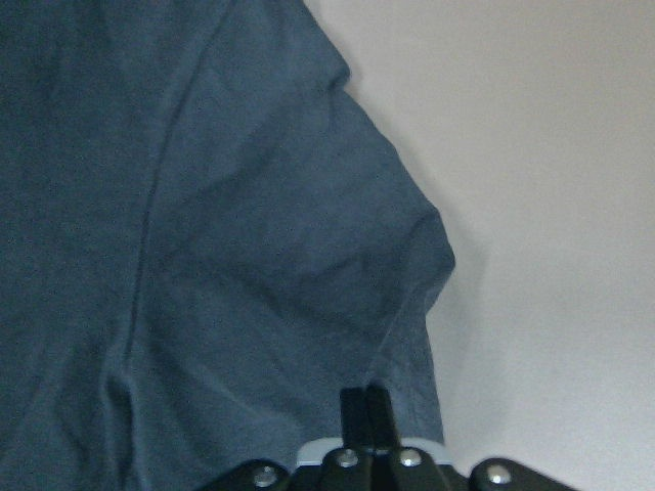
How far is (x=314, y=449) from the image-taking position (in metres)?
0.113

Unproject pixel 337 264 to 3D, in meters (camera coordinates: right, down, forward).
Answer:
(0.004, 0.009, 0.214)

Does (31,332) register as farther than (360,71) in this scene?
No

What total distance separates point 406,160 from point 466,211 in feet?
0.133

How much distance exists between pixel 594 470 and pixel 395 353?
124 mm

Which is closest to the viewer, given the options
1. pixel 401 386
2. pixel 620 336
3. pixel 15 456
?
pixel 401 386

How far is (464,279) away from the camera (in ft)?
0.778

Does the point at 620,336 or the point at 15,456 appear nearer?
the point at 15,456

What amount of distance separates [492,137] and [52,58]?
0.226 m

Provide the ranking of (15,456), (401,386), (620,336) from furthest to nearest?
(620,336) > (15,456) > (401,386)

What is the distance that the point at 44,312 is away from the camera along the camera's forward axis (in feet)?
0.709

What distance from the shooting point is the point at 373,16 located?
0.853ft

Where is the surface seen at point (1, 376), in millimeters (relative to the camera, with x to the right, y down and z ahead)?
(-146, 59, 210)

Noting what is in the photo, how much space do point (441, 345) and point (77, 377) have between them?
16.9 cm

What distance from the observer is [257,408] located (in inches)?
8.17

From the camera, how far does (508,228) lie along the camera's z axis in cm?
24.2

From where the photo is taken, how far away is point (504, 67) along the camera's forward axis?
9.99 inches

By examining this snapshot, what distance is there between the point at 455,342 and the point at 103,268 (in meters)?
0.171

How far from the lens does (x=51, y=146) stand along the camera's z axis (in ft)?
0.748

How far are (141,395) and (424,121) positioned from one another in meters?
0.193

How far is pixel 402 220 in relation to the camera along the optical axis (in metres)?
0.218

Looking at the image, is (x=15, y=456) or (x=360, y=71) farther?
(x=360, y=71)

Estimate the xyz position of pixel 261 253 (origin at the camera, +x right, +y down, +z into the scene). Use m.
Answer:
(-0.031, 0.004, 0.217)
